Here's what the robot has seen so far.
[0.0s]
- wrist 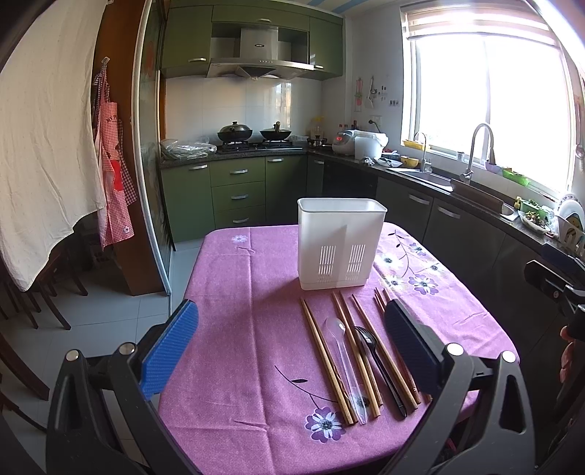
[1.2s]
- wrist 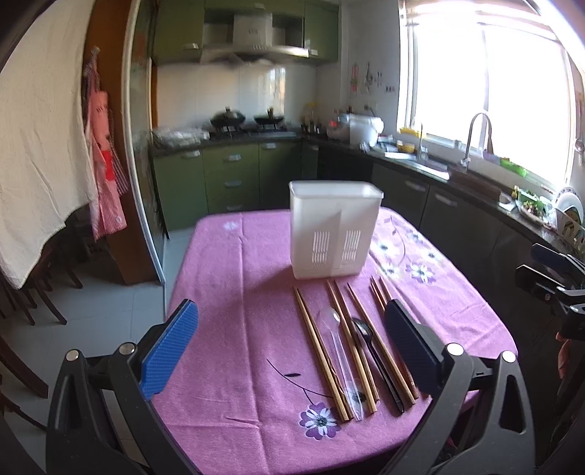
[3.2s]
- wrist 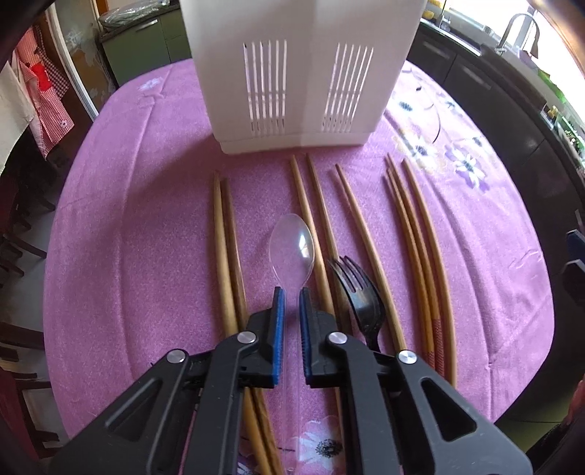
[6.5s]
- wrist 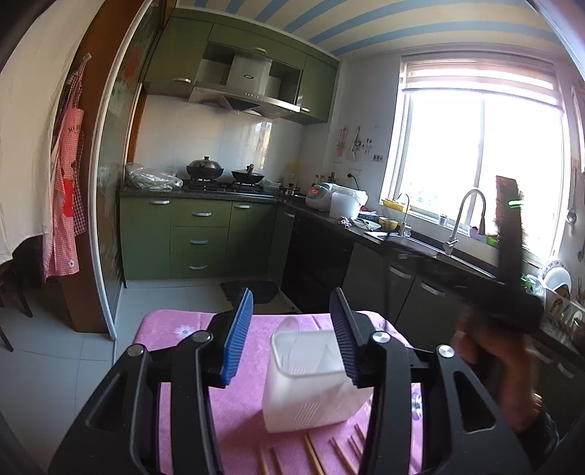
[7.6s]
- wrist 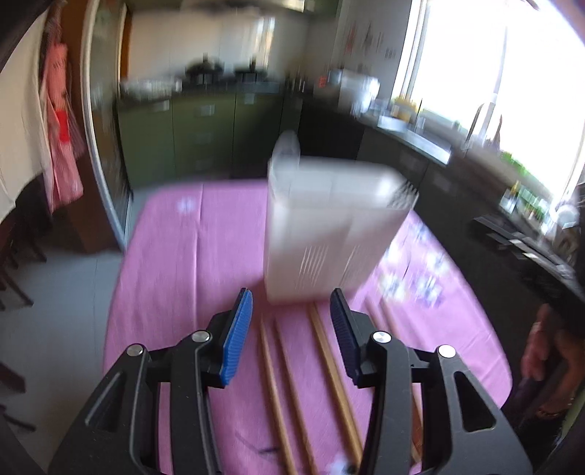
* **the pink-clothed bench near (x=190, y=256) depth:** 31.0cm.
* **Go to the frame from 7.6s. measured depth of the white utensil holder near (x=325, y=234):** 19.7cm.
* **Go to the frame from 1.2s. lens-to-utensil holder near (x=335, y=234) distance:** 35.1cm.
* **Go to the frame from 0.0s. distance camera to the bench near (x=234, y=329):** 32.1cm.
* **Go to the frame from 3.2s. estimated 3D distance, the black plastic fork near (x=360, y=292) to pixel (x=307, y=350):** 6.6cm.
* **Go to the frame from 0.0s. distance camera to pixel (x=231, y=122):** 199.3cm.
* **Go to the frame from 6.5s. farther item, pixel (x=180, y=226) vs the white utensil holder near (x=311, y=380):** Pixel (x=180, y=226).
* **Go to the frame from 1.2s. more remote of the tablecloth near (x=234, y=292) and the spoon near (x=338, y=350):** The tablecloth.
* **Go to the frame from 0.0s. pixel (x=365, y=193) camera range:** 136.0cm.
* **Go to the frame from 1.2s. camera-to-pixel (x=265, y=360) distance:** 25.9cm.
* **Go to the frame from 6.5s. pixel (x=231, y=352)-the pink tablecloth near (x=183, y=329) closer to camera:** Pixel (x=231, y=352).
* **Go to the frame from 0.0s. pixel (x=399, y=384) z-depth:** 22.9cm.
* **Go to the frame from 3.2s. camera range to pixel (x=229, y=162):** 17.1cm.
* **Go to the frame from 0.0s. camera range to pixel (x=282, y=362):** 27.3cm.
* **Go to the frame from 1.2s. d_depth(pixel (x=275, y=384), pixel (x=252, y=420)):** 4.3cm.
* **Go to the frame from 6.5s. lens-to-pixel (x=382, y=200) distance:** 163.1cm.
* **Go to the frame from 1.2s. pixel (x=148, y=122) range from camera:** 139.8cm.
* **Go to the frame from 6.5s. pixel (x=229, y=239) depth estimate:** 177.5cm.
